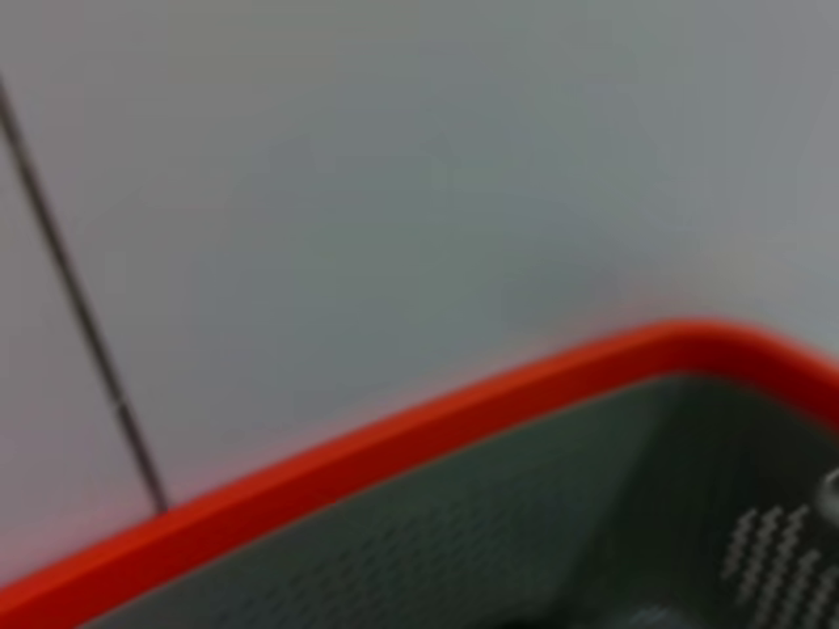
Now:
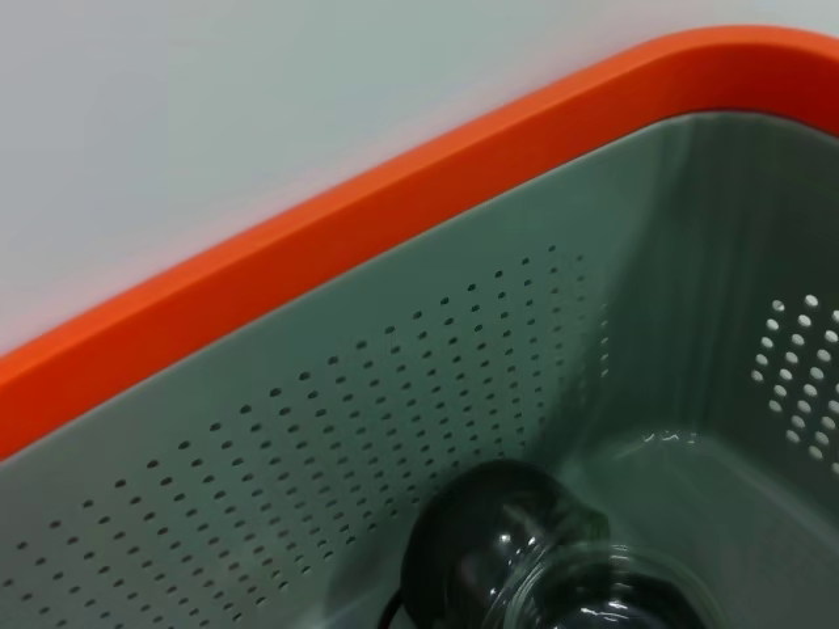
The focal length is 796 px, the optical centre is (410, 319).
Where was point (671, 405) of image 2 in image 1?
[660, 586]
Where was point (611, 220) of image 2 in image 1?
[625, 435]
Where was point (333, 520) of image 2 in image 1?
out of view
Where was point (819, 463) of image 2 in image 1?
out of view
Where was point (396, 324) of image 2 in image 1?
[463, 500]
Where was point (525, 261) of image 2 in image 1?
[560, 460]
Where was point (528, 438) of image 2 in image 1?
[543, 604]
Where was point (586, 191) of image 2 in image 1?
[609, 413]
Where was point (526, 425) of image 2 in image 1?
[543, 592]
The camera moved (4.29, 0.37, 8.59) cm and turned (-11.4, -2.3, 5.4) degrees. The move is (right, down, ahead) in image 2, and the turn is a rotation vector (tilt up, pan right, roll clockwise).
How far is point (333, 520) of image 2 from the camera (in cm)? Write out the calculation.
Match in image 1: out of view, so can't triangulate
Depth by eye ≈ 29.9 cm
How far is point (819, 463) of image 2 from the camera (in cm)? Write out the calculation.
Match in image 1: out of view, so can't triangulate
Depth by eye ≈ 30.8 cm
